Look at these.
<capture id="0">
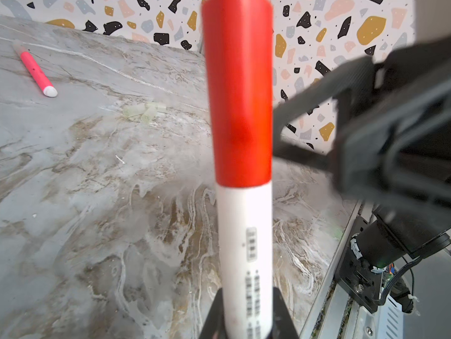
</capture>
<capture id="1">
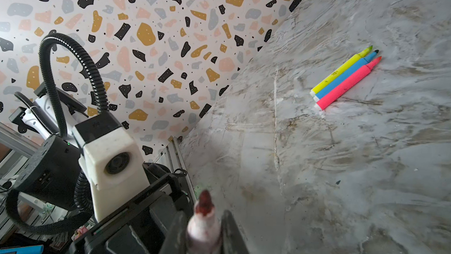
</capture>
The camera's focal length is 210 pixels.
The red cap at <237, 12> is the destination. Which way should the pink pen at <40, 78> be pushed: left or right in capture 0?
Right.

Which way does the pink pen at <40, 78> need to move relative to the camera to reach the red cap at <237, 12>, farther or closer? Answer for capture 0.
Closer.

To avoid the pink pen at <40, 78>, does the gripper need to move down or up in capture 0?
Down.

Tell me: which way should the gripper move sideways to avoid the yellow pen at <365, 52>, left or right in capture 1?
Left.

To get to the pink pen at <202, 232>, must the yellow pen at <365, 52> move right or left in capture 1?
Left.

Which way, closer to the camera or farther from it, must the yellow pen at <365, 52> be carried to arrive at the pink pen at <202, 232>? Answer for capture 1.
Closer.

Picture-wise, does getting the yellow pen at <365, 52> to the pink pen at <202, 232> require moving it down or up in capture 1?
Down.

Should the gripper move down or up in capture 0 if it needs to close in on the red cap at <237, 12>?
Up.

